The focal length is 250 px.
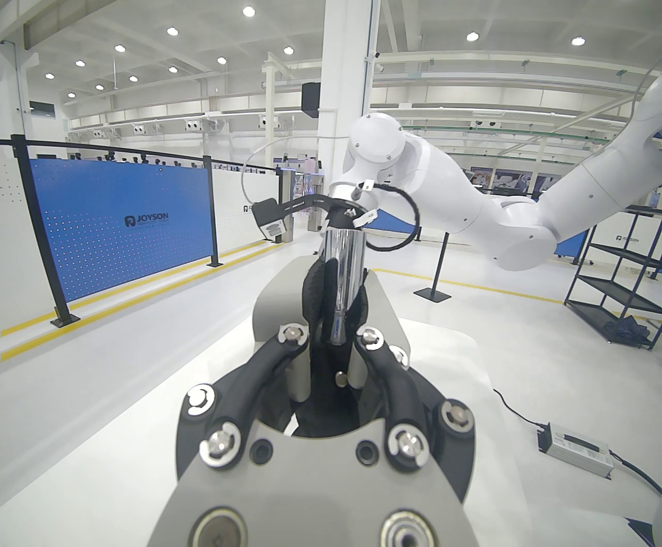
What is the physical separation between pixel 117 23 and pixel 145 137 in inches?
89.72

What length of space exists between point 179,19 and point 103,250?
5257 millimetres

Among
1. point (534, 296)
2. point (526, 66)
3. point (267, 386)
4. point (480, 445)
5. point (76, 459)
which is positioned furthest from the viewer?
point (526, 66)

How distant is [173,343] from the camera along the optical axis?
152.2 centimetres

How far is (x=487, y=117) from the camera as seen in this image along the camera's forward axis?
5248mm

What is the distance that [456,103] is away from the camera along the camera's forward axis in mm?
5217

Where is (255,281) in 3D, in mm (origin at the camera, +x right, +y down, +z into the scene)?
(-633, 37, 2562)

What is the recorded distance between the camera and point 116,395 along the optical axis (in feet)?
3.675

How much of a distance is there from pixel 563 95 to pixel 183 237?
291.49 inches

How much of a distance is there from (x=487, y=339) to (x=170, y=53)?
709.3cm

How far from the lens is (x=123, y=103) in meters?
5.596

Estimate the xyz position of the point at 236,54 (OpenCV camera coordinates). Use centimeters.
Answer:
(-177.7, -489.8, 516.4)

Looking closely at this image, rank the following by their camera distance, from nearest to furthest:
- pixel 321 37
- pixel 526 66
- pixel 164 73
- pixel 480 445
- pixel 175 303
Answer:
pixel 480 445 < pixel 175 303 < pixel 526 66 < pixel 321 37 < pixel 164 73

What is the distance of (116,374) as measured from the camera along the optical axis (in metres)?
1.244

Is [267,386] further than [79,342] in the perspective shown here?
No

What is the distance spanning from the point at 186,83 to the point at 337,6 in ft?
12.299

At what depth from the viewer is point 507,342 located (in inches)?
71.44

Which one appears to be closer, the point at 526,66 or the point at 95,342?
the point at 95,342

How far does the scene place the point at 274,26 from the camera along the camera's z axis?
14.788ft

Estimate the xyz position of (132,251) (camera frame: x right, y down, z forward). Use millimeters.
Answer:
(-1543, -221, 2013)

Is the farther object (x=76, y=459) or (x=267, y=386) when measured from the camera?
(x=76, y=459)

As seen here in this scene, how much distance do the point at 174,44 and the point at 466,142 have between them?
21.556 ft

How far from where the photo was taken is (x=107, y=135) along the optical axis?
5.556 meters
